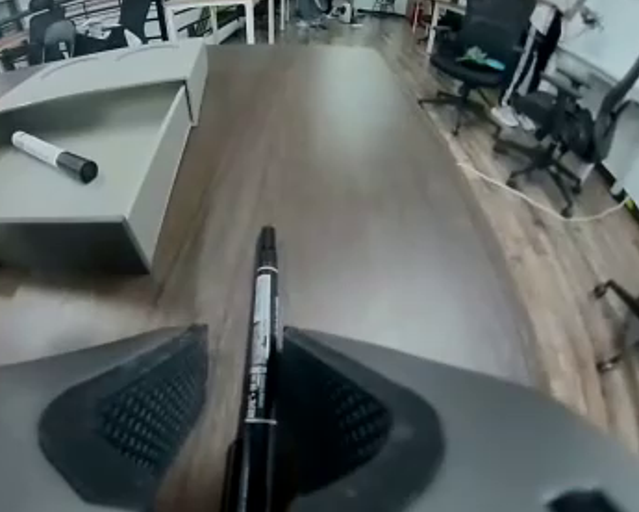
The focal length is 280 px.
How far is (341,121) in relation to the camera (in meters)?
0.242

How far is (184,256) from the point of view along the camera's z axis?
0.448 ft

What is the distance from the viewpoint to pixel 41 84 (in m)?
0.162

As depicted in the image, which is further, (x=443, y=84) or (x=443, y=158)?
(x=443, y=84)

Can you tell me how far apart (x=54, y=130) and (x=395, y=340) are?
31.9cm

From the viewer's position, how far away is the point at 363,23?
13.404 ft

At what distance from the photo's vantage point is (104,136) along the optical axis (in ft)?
0.579

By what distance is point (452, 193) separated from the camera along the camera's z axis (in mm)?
196

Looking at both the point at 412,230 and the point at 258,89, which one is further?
the point at 258,89

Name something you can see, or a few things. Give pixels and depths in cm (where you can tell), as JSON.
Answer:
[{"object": "box", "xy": [132, 206], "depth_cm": 10.3}, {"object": "worktop", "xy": [388, 173], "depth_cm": 20.1}, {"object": "marker", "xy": [258, 321]}]

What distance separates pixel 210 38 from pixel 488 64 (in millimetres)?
2937

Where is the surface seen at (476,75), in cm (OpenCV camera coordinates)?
(102.7, -102.3, 145.2)

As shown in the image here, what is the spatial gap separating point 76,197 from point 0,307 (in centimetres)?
8.5

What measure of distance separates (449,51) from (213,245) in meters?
2.291

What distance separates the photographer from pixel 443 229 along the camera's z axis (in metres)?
0.174

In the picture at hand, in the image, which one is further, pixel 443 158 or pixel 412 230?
pixel 443 158

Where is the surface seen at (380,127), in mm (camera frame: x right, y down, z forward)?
(60, -115, 243)

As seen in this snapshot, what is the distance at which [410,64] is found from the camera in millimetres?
2641
